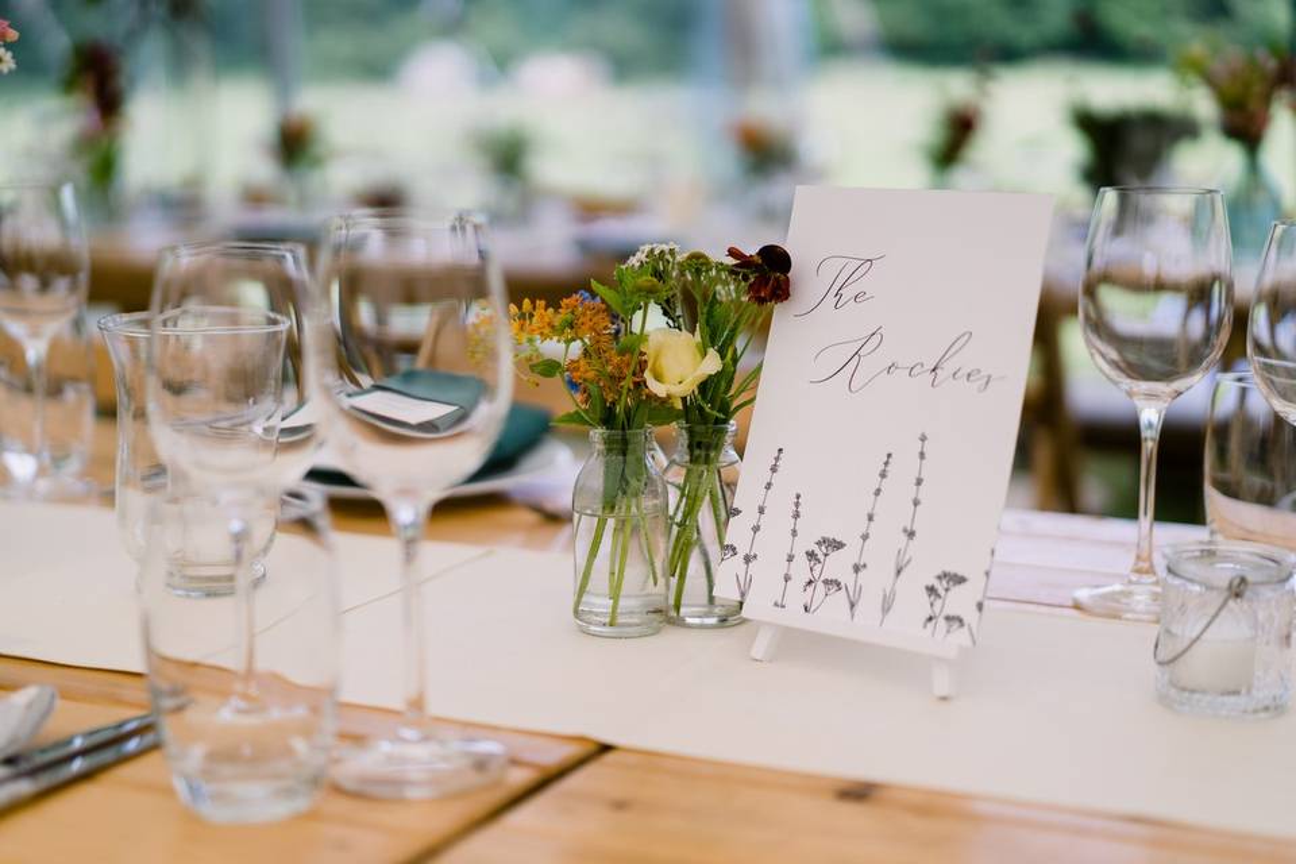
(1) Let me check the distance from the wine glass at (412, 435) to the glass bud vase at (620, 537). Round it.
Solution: ~20 cm
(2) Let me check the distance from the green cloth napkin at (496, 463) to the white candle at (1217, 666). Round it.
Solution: ~56 cm
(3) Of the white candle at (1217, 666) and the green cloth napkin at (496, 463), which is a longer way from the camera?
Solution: The green cloth napkin
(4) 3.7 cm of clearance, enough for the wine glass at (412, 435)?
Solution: Nope
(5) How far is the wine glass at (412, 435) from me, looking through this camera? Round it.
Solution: ~91 cm
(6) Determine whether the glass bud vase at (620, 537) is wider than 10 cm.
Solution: Nope
